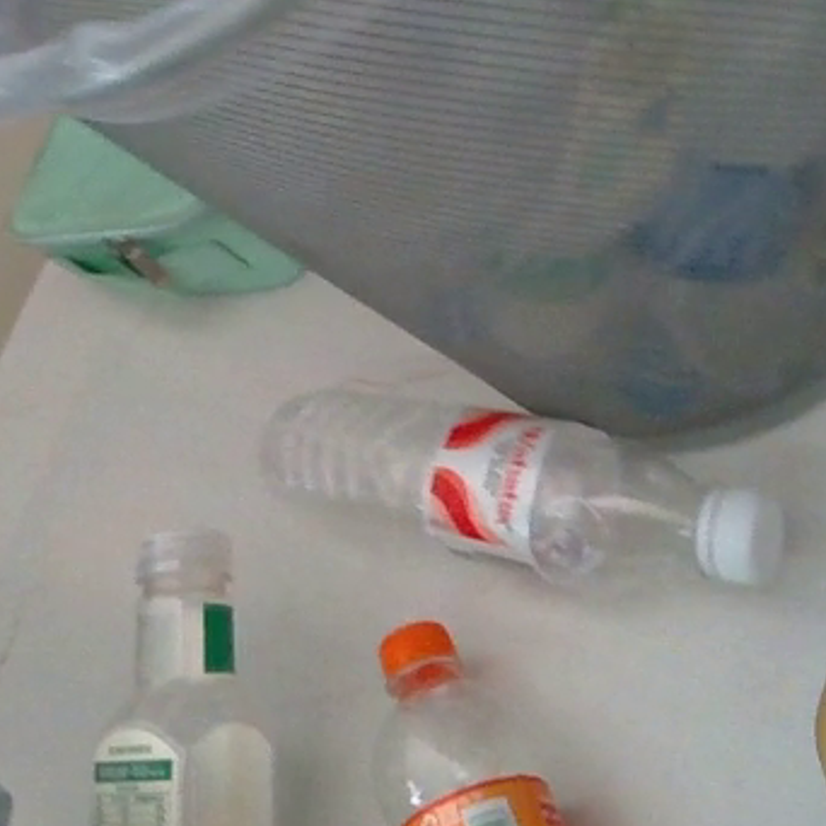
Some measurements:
Input: If a tool must reach the white cap at (737, 525) from the side not facing the white-labelled bottle at (549, 496), is that right or left, from the camera's view?
Output: right
Input: In a left-right flipped copy of this picture, which side would the white-labelled bottle at (549, 496) be on relative to the white cap at (737, 525), left or right?
Output: right
